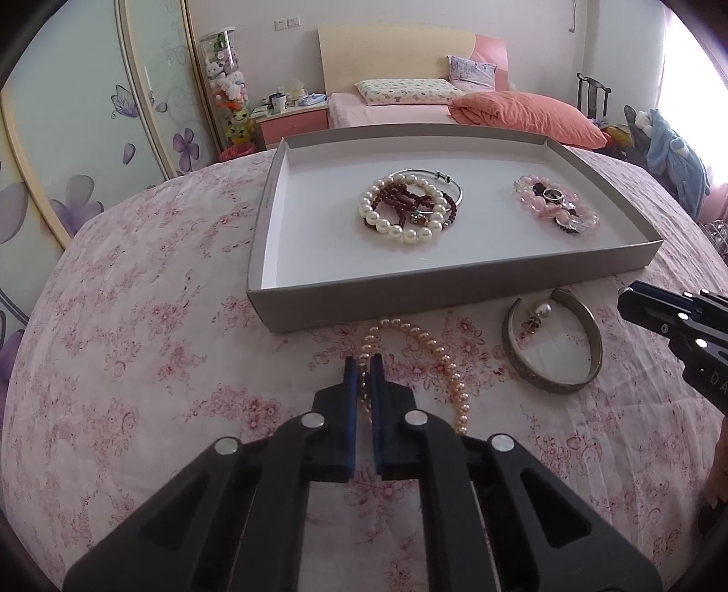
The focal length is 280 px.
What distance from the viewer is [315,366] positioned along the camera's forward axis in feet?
0.431

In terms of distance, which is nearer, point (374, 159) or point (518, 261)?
point (518, 261)

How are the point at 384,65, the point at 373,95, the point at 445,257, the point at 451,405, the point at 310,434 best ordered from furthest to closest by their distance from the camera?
the point at 384,65, the point at 373,95, the point at 445,257, the point at 451,405, the point at 310,434

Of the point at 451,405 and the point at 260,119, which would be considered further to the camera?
the point at 260,119

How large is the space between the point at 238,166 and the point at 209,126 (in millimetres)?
1929

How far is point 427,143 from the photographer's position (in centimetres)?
26.2

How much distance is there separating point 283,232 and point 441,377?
14.4 centimetres

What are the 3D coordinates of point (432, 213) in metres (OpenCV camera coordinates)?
(0.048, -0.058, 0.183)

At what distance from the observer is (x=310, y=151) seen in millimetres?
253

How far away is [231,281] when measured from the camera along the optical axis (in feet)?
0.557

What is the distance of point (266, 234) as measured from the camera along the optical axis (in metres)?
0.161

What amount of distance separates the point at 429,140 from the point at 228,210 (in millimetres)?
216

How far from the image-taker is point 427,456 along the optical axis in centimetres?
6.0

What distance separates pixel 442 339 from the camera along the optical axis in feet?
0.448

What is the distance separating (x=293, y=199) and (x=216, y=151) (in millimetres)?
2105

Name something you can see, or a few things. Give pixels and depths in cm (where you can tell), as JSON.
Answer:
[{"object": "metal cuff bracelet", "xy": [552, 348]}, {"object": "pinkish pearl strand", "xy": [422, 364]}, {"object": "pearl earring", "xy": [544, 310], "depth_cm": 13.3}]

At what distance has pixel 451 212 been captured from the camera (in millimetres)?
190

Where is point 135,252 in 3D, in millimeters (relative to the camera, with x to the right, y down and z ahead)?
(-223, -44, 205)
